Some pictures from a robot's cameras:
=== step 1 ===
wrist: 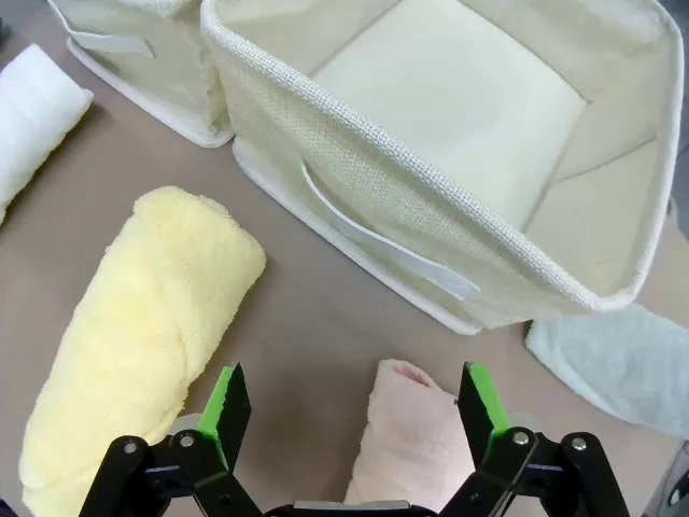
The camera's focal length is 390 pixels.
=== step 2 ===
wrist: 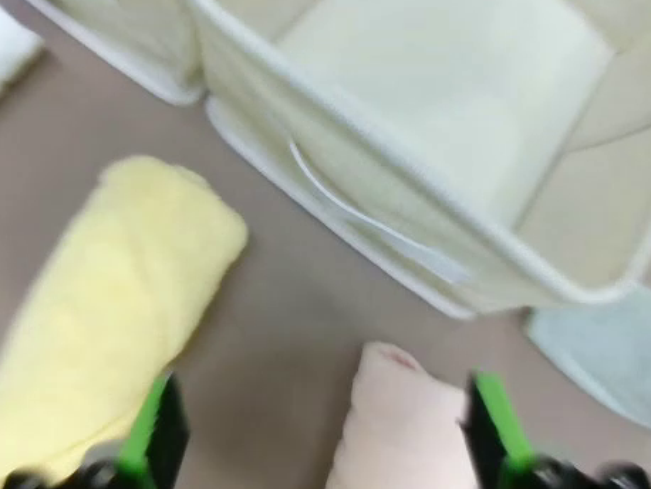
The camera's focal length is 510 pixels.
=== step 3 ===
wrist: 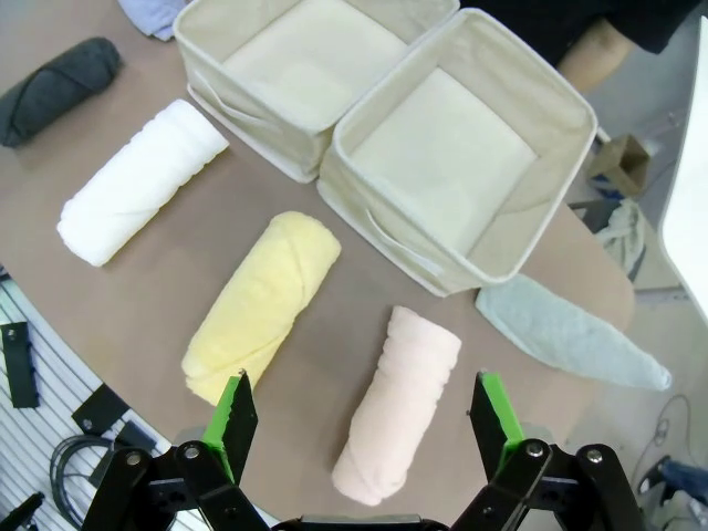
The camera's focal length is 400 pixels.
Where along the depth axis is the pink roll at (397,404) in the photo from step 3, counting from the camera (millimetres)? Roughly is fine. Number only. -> 411
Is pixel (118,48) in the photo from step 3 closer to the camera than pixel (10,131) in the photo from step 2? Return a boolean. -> false
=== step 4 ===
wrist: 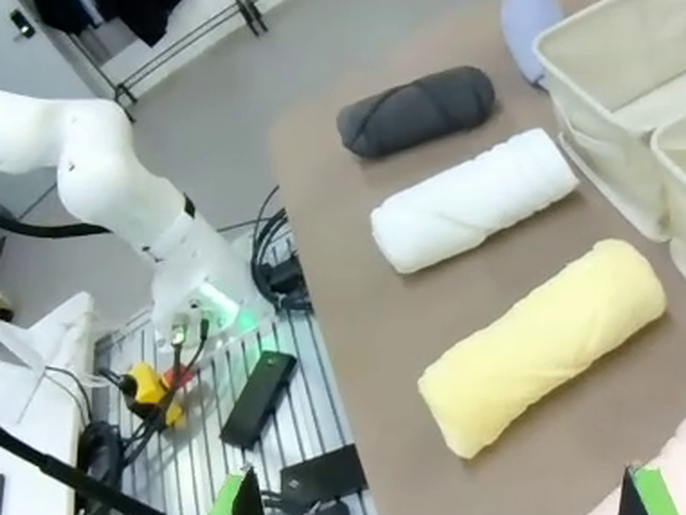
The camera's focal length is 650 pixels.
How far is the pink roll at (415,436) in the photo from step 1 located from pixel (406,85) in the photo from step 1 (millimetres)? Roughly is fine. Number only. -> 255
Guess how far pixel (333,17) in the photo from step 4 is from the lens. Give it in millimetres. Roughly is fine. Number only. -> 3648
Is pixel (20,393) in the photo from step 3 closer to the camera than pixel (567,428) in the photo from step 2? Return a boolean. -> false
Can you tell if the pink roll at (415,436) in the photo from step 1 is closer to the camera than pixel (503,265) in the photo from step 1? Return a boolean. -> false
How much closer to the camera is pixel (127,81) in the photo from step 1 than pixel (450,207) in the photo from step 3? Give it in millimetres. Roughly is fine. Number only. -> 271
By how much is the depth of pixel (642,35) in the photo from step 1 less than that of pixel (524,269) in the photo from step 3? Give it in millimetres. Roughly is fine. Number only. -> 321
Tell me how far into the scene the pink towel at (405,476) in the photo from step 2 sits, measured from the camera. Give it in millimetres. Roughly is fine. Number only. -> 238
